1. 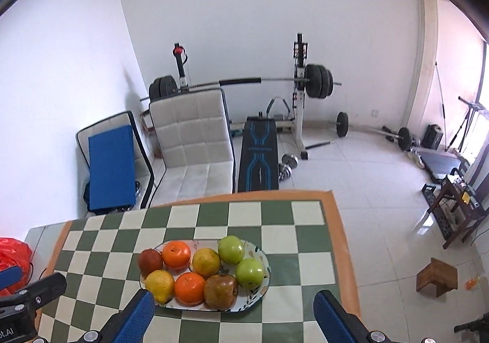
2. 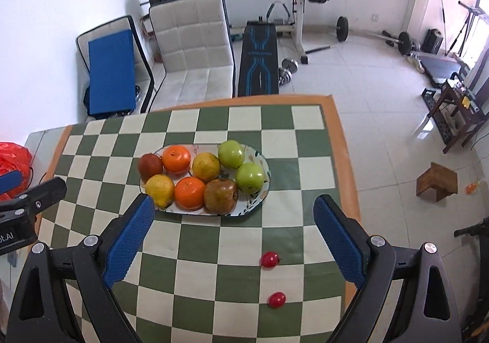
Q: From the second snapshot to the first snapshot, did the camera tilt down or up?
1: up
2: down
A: 1
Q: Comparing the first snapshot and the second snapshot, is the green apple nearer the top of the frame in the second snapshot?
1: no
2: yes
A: 2
